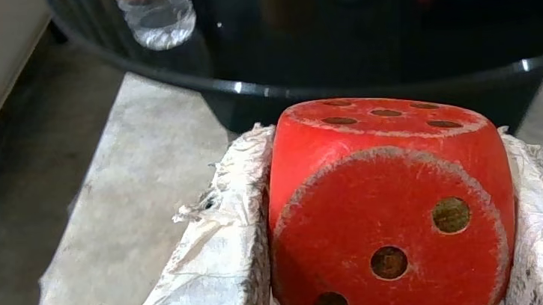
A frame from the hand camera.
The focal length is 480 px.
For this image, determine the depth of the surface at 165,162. 103.5cm
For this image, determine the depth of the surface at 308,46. 48.8cm
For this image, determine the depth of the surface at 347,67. 45.4cm
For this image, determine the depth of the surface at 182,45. 52.9cm
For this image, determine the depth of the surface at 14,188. 107.0cm
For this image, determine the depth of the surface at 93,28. 58.4cm
